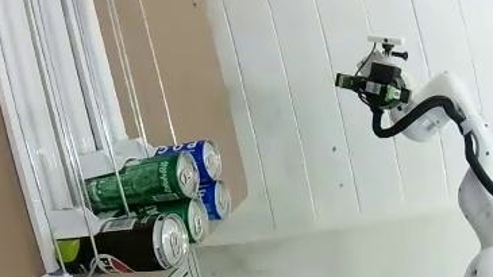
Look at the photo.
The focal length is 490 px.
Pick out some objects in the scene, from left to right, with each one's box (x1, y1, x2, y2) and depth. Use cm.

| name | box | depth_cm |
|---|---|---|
| black soda can | [57, 213, 189, 274] | 44.8 |
| green soda can | [85, 153, 200, 213] | 51.2 |
| green soda can | [100, 199, 209, 243] | 52.9 |
| blue soda can | [155, 139, 222, 185] | 58.6 |
| blue soda can | [199, 180, 231, 220] | 59.4 |

